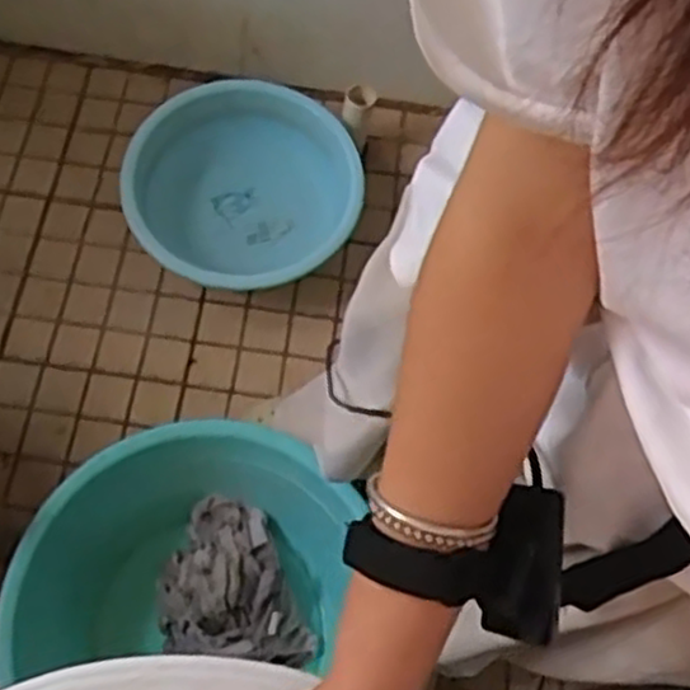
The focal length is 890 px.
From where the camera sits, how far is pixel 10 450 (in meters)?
1.35

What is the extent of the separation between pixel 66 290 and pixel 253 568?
561 mm

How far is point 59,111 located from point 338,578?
964 mm

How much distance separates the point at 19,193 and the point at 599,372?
1319 millimetres

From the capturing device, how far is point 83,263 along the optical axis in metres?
1.46

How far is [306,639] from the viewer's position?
1.27 m

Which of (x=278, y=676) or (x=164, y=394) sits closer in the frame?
(x=278, y=676)

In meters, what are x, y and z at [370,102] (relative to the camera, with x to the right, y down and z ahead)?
(0.043, -0.412, 1.483)

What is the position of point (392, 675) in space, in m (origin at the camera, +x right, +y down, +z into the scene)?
(0.020, 0.145, 0.413)

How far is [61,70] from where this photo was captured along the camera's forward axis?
158.0cm

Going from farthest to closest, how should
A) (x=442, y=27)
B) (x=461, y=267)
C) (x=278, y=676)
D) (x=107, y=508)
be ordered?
(x=107, y=508) > (x=278, y=676) > (x=461, y=267) > (x=442, y=27)

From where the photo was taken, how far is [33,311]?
4.683 feet

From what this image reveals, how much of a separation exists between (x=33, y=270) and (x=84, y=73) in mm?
421

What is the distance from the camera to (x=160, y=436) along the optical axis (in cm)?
116.6

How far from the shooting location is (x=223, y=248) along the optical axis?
4.954 feet

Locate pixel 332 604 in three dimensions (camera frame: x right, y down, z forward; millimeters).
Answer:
(-19, 359, 1288)

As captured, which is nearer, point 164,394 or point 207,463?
point 207,463

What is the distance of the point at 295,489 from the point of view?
4.144ft

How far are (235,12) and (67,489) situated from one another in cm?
87.5

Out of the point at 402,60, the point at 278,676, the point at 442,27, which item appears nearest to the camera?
the point at 442,27

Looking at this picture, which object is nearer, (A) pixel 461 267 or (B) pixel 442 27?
(B) pixel 442 27

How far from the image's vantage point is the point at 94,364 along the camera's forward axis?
140.7 centimetres

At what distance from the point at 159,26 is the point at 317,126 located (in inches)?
13.10
